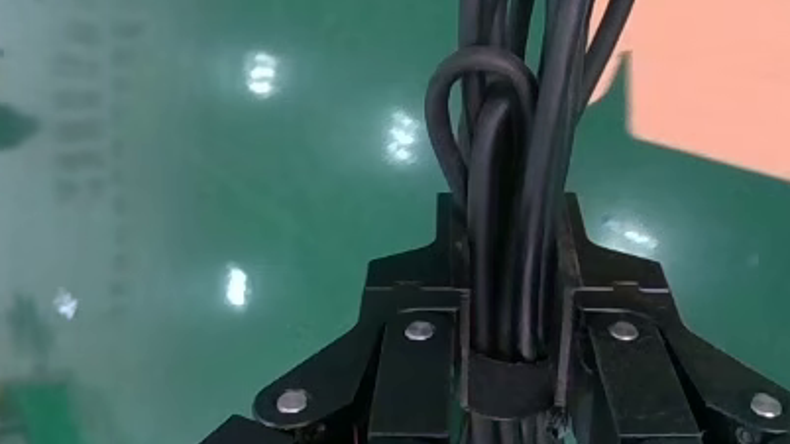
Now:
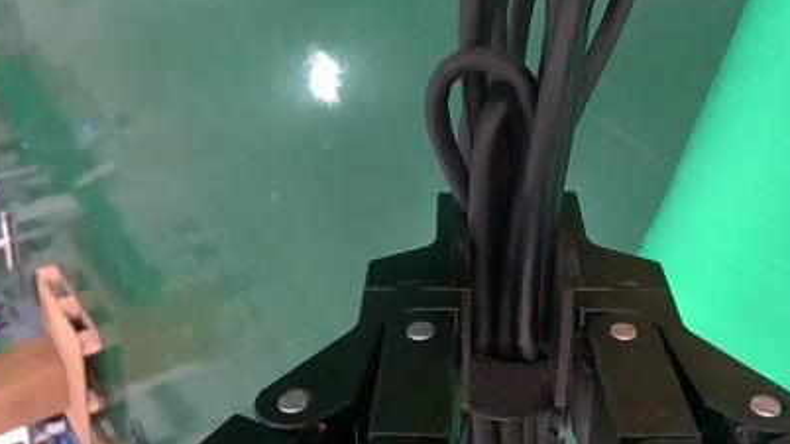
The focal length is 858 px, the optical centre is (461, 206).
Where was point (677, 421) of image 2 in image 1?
on the gripper
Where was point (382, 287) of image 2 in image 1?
on the gripper
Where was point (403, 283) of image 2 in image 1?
on the gripper
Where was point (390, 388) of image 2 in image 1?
on the gripper
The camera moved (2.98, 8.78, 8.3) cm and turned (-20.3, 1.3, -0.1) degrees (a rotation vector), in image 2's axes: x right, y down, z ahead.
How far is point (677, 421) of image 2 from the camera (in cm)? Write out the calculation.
In image 1: it moves with the camera, so can't triangulate
Depth by eye ≈ 10.4 cm
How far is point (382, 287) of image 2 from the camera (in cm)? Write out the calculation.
In image 1: it moves with the camera, so can't triangulate
Depth by eye ≈ 13.9 cm
